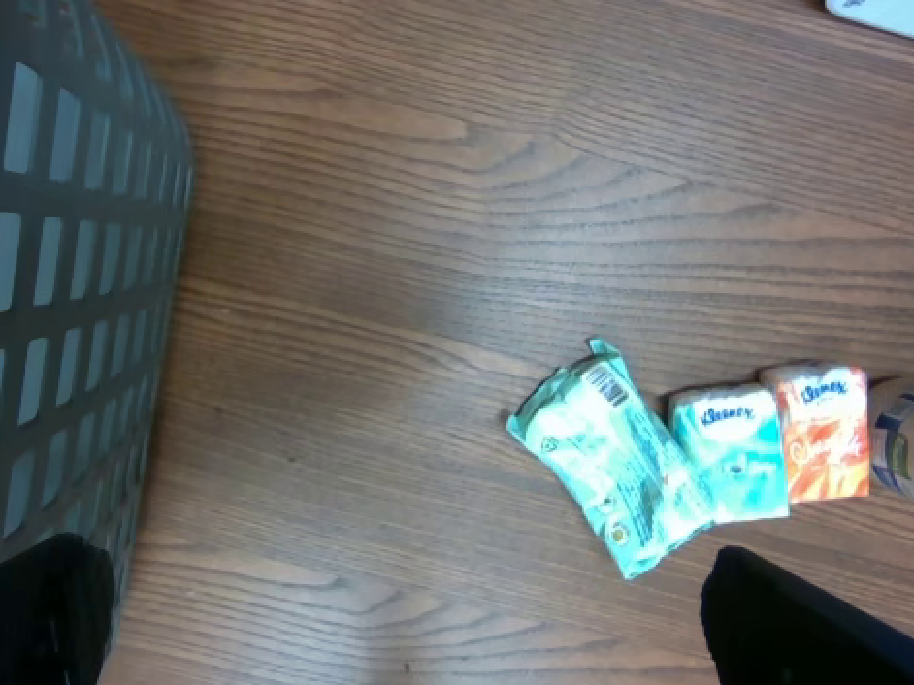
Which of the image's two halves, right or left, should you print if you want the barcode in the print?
Right
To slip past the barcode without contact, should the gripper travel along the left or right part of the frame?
Left
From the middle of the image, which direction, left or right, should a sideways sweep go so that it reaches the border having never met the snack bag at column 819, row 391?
Left
